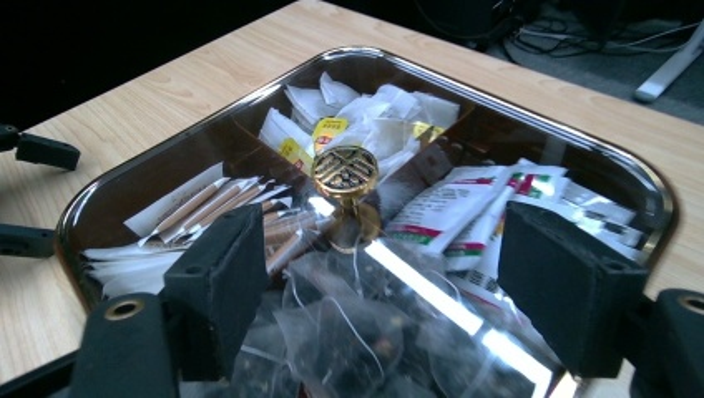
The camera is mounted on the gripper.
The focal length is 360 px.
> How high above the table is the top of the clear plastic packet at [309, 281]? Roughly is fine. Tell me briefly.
It reaches 6 centimetres.
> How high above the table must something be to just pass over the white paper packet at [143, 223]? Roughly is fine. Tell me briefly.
Its top is 5 centimetres up.
